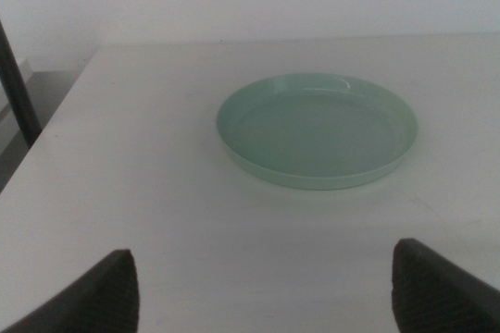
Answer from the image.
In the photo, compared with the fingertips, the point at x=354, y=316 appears lower.
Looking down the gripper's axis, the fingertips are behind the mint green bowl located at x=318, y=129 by 29.8 cm.
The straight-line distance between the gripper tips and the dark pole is 37.4 cm.
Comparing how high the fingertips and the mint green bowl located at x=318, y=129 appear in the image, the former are lower.
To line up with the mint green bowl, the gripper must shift right.
